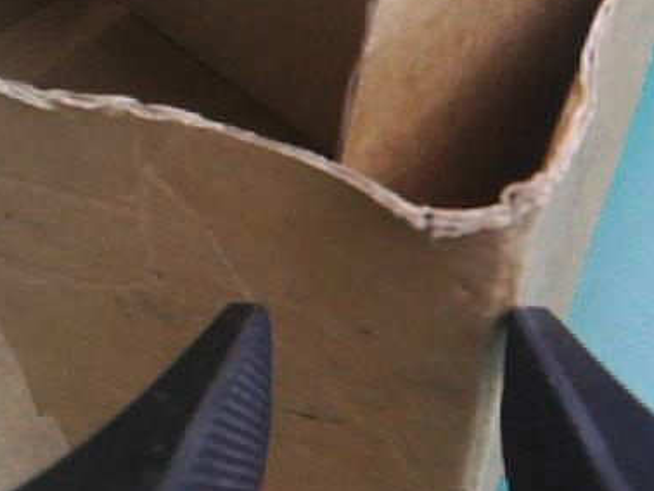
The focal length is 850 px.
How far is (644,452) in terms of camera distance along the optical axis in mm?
84

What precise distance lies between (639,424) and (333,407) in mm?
74

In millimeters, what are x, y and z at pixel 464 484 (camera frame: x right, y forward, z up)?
(24, 156, -42)

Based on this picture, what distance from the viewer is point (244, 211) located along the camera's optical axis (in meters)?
0.126

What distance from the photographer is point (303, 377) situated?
0.153 meters

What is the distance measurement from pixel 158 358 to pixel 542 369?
94 millimetres

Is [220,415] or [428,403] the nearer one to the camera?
[220,415]

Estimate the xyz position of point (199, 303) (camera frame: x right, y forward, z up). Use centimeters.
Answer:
(-2.2, 15.1, -1.0)

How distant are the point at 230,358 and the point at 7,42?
350 mm

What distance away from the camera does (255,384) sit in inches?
4.34

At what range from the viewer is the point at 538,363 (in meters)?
0.102

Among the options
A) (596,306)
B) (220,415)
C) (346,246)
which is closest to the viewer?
(220,415)

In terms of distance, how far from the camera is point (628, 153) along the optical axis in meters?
0.332

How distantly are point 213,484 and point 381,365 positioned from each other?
0.050 meters

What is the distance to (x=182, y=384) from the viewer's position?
0.320 ft

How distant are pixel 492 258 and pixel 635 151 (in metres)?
0.249

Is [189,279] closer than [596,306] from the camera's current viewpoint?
Yes

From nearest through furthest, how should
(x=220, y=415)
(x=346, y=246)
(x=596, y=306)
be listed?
(x=220, y=415) < (x=346, y=246) < (x=596, y=306)

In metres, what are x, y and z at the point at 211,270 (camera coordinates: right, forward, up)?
(-0.019, 0.142, -0.004)

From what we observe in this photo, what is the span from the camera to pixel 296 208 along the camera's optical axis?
0.120 m

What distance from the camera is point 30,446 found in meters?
0.289

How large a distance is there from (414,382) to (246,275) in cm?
3.1

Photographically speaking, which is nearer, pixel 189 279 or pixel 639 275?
pixel 189 279
